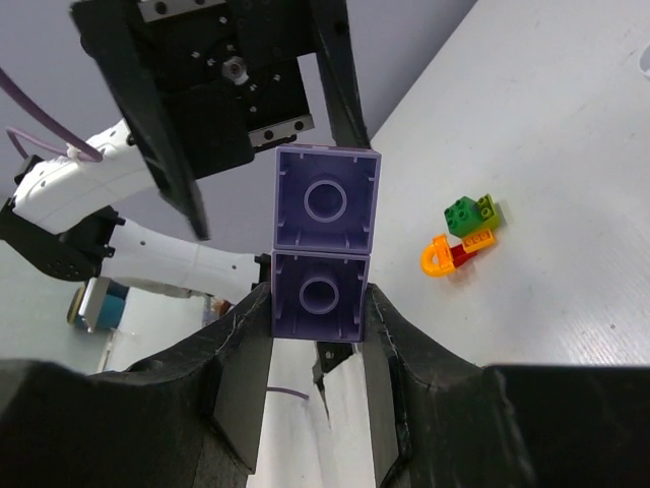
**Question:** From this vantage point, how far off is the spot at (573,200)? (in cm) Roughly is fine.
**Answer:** Approximately 37 centimeters.

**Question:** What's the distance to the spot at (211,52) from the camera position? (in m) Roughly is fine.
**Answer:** Approximately 0.22 meters.

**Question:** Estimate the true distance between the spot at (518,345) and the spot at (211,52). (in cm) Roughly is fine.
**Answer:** Approximately 34 centimeters.

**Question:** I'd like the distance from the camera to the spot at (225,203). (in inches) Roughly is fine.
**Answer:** Approximately 34 inches.

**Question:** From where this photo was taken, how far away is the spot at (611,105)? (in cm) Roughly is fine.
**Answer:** Approximately 36 centimeters.

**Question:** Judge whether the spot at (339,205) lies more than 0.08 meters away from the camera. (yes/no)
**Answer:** Yes.

